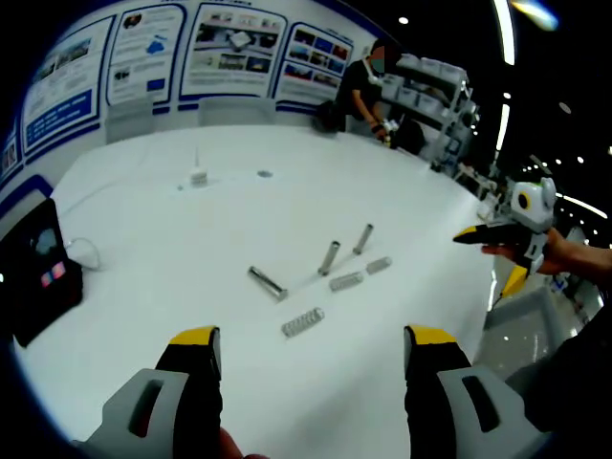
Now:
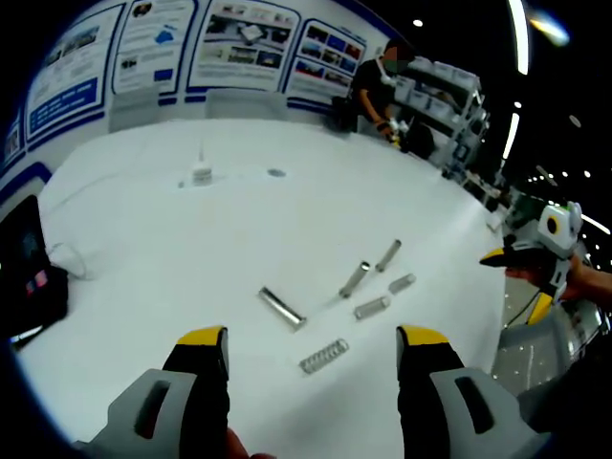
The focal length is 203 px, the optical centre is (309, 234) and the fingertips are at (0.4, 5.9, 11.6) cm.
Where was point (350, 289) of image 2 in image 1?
[327, 267]
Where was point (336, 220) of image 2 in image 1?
[318, 212]
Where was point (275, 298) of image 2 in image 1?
[261, 276]
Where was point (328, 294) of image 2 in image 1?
[309, 271]
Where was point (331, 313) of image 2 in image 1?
[310, 287]
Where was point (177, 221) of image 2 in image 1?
[178, 218]
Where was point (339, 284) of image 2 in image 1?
[318, 263]
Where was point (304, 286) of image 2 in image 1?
[287, 265]
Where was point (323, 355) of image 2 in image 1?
[302, 321]
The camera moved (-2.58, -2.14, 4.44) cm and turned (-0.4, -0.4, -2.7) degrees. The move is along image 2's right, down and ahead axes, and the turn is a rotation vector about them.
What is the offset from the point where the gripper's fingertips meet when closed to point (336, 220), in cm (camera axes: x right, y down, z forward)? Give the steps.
In image 1: (318, 212)
Lens distortion: small
With the camera's turn undone = (318, 212) rotated by (0.4, 0.4, 2.7) degrees = (320, 211)
Parallax in x = 320 - 336 = -16 px
Pixels from centre = 320 - 309 = 11 px
Depth = (focal length · move right - pixels from centre · move ahead) / parallax = (203 · (-2.58) - 11 · 4.44) / (-16) = (-523.74 - 48.84) / (-16) = -572.58 / (-16) = 35.8 cm
Right of the camera = (x - centre x) · depth / focal length = (336 - 309) · 35.8 / 203 = 4.8 cm
Down from the camera = (y - centre y) · depth / focal length = (220 - 234) · 35.8 / 203 = -2.5 cm
From the fingertips = (right, down, depth) - fingertips = (4.8, -2.5, 35.8) - (0.4, 5.9, 11.6) = (4.4, -8.4, 24.2) cm
Between the fingers? no
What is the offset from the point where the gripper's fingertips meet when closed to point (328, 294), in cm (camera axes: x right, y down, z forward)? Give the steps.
In image 1: (309, 271)
Lens distortion: small
With the camera's turn undone = (309, 271) rotated by (0.4, 0.4, 2.7) degrees = (309, 270)
Parallax in y = 270 - 294 = -24 px
Pixels from centre = 270 - 234 = 36 px
Depth = (focal length · move down - pixels from centre · move ahead) / parallax = (203 · (-2.14) - 36 · 4.44) / (-24) = (-434.42 - 159.84) / (-24) = -594.26 / (-24) = 24.8 cm
Right of the camera ≈ 2.4 cm
Down from the camera ≈ 7.6 cm
From the fingertips = (right, down, depth) - fingertips = (2.4, 7.6, 24.8) - (0.4, 5.9, 11.6) = (2.0, 1.7, 13.2) cm
Between the fingers? no
